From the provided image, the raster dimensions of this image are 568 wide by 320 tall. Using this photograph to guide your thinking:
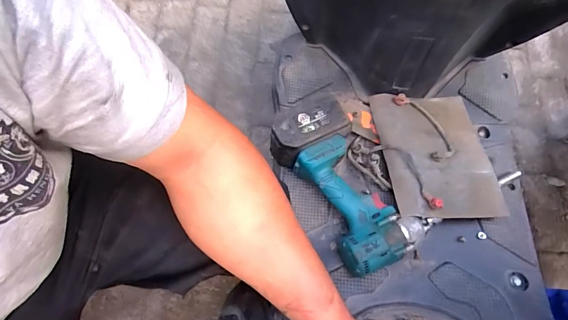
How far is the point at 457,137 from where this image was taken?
58.4cm

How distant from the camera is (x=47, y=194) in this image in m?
0.24

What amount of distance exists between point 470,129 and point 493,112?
76mm

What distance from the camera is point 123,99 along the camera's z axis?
0.24 metres

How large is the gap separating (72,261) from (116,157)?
9.77 inches

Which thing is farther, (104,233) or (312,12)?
(312,12)

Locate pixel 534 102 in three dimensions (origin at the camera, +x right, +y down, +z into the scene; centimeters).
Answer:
(72.4, -16.7, 101.0)

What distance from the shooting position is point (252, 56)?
1022mm

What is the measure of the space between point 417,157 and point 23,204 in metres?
0.49

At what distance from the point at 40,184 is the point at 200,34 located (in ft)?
3.07

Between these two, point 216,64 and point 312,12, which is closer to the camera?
point 312,12

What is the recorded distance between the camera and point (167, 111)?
0.911 feet

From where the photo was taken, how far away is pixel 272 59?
102.8 cm

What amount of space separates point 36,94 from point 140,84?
7.1 cm

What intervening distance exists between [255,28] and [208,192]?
33.78 inches

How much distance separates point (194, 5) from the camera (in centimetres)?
110.3

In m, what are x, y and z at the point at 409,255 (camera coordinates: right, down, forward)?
(0.185, 0.141, 0.515)

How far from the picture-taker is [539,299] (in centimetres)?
49.3

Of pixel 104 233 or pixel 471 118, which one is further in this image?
pixel 471 118

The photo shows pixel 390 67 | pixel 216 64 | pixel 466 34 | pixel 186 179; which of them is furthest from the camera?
pixel 216 64

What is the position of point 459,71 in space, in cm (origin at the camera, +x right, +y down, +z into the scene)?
(32.7, -16.4, 65.0)

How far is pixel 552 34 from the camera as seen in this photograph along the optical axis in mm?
1102

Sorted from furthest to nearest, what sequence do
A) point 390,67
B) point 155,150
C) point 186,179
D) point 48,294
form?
1. point 390,67
2. point 48,294
3. point 186,179
4. point 155,150
